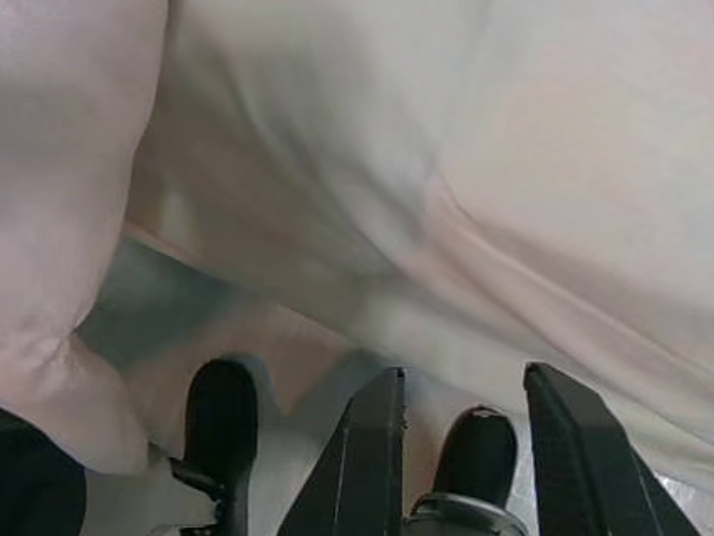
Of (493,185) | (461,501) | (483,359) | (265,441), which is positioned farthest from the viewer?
(265,441)

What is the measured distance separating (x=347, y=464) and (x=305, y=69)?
0.416 ft

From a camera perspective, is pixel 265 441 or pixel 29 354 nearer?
pixel 29 354

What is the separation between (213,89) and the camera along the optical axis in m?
0.192

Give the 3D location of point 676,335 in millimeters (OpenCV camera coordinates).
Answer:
(87, 18, 177)

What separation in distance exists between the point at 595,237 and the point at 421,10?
0.075 metres

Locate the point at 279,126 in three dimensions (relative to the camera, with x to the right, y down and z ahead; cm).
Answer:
(-2.1, -3.9, 18.9)

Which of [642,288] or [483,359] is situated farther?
[483,359]

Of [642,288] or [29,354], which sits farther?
[642,288]

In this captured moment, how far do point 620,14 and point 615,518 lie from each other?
0.143 meters

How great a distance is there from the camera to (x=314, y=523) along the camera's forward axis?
7.5cm

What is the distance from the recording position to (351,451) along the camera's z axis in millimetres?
84

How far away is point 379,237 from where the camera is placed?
0.198 meters

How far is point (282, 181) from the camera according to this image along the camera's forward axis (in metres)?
0.206

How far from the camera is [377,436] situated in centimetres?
8.6

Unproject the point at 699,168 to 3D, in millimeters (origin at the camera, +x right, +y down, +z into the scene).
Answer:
(85, -25, 164)

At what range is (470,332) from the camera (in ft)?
0.787

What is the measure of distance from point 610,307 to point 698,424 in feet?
0.228

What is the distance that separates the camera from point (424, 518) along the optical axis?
31.2 cm

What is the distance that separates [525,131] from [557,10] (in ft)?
0.109

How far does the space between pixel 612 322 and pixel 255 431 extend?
22.14 inches

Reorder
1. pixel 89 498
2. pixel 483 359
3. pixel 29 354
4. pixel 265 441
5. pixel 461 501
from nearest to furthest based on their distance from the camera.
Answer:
pixel 29 354 < pixel 483 359 < pixel 461 501 < pixel 89 498 < pixel 265 441

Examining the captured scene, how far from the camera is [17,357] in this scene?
14.4cm
